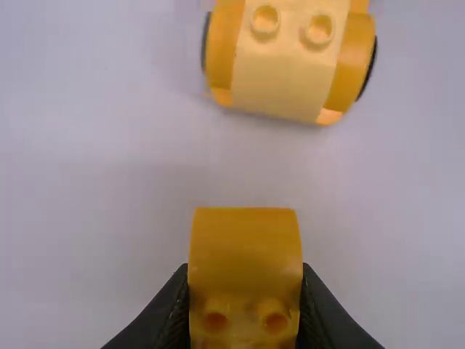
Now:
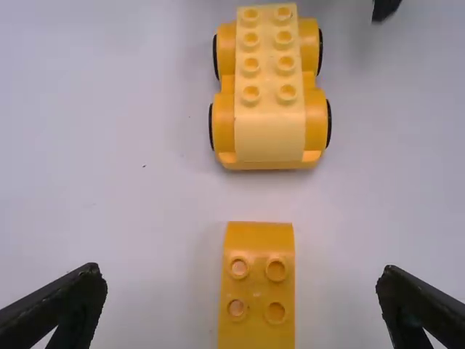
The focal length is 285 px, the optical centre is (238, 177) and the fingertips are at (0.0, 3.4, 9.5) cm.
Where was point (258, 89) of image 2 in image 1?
[277, 15]
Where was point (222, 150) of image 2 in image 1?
[215, 86]
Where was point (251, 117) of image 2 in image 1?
[259, 55]
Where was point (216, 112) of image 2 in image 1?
[213, 30]
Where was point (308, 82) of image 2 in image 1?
[358, 4]
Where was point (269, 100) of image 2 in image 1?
[290, 36]
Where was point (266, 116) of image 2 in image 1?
[280, 59]
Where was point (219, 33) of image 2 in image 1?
out of view
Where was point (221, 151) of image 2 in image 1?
[213, 86]
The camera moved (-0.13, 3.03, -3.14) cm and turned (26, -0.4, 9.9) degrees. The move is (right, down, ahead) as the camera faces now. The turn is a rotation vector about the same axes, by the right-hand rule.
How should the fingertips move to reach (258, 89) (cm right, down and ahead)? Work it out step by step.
In image 1: (277, 15)
Lens distortion: small
Without the rotation = (277, 15) rotated by (-26, 0.4, -9.9) degrees = (259, 155)
Parallax in y = 155 − 89 = 66 px
Pixels from centre = 155 − 177 = -22 px
Depth = (focal length × move down − pixels from centre × move ahead) ÷ parallax = (285 × 3.03 − (-22) × (-3.14)) ÷ 66 = (863.55 − 69.08) ÷ 66 = 794.47 ÷ 66 = 12.0 cm
Right of the camera = (x − centre x) × depth ÷ focal length = (258 − 238) × 12.0 ÷ 285 = 0.8 cm
Down from the camera = (y − centre y) × depth ÷ focal length = (89 − 177) × 12.0 ÷ 285 = -3.7 cm
From the fingertips = (right, down, depth) − fingertips = (0.8, -3.7, 12.0) − (0.0, 3.4, 9.5) = (0.8, -7.1, 2.5) cm
Between the fingers? no
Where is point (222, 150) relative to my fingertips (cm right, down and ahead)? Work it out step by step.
In image 1: (215, 86)
Lens distortion: small
Without the rotation = (215, 86) rotated by (-26, 0.4, -9.9) degrees = (214, 223)
Parallax in y = 223 − 150 = 73 px
Pixels from centre = 223 − 177 = 46 px
Depth = (focal length × move down − pixels from centre × move ahead) ÷ parallax = (285 × 3.03 − 46 × (-3.14)) ÷ 73 = (863.55 − (-144.44)) ÷ 73 = 1007.99 ÷ 73 = 13.8 cm
Right of the camera = (x − centre x) × depth ÷ focal length = (222 − 238) × 13.8 ÷ 285 = -0.8 cm
Down from the camera = (y − centre y) × depth ÷ focal length = (150 − 177) × 13.8 ÷ 285 = -1.3 cm
From the fingertips = (right, down, depth) − fingertips = (-0.8, -1.3, 13.8) − (0.0, 3.4, 9.5) = (-0.8, -4.7, 4.3) cm
Between the fingers? no
